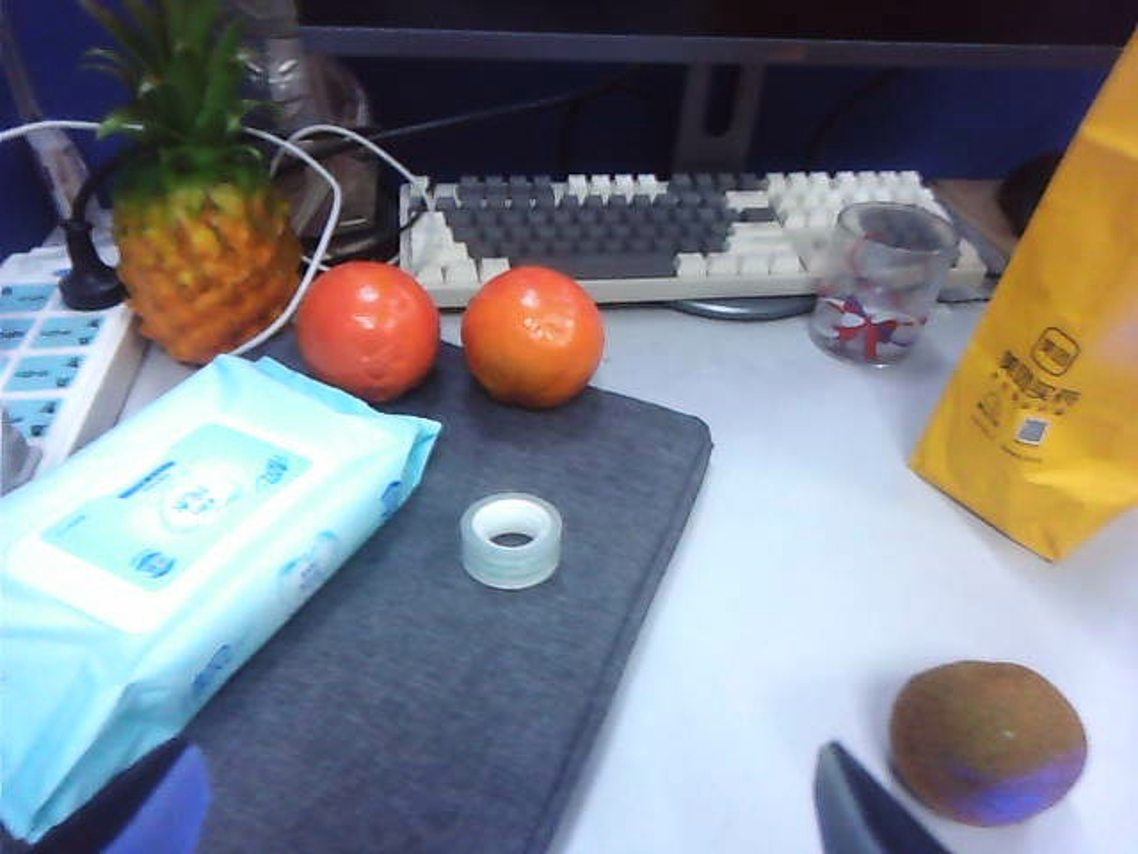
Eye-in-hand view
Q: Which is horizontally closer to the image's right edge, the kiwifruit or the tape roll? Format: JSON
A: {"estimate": "the kiwifruit"}
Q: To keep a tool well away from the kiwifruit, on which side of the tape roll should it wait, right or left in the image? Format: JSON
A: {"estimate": "left"}
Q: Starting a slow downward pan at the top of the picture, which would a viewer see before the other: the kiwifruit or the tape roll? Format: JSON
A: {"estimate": "the tape roll"}
